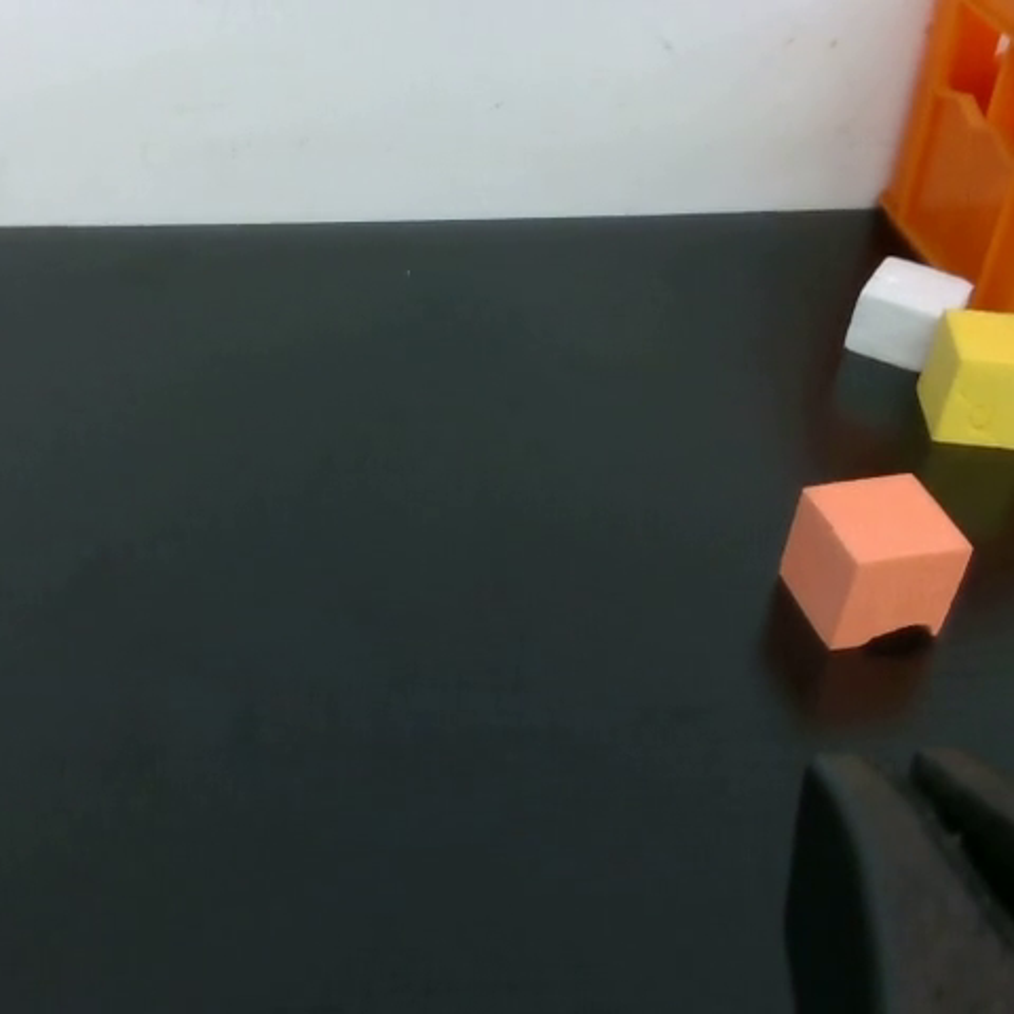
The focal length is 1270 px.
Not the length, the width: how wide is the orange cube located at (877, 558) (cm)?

about 5.7 centimeters

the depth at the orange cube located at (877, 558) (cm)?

about 36.7 centimeters

